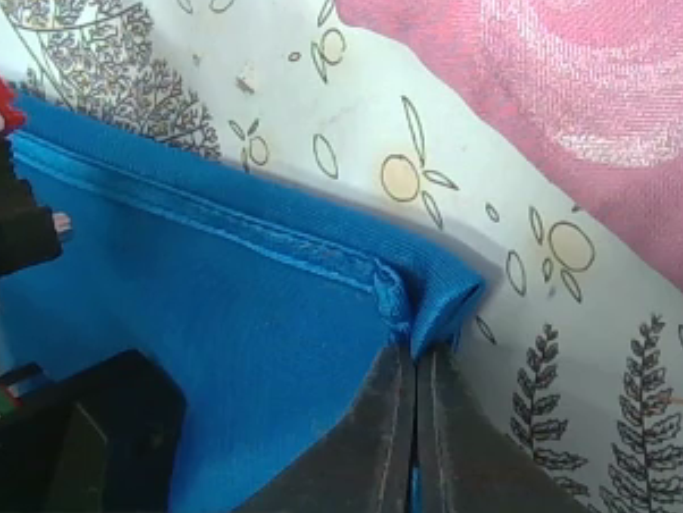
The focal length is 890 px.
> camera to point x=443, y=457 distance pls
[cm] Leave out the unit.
9.4
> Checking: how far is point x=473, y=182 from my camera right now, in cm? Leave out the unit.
14.1
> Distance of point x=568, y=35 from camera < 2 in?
no
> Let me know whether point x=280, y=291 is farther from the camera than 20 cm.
no
